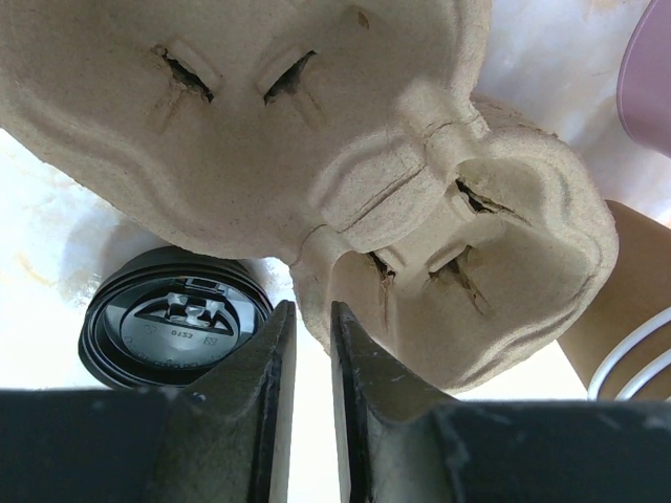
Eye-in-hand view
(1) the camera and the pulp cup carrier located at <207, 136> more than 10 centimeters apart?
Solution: Yes.
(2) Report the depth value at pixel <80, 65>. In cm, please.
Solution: Around 11.6 centimeters.
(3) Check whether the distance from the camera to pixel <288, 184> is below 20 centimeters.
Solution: Yes.
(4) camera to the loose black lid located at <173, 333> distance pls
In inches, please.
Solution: Around 8.7 inches.
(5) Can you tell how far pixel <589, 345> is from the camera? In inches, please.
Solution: Around 7.7 inches.
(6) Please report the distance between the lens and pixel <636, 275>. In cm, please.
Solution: Around 19.1 centimeters.
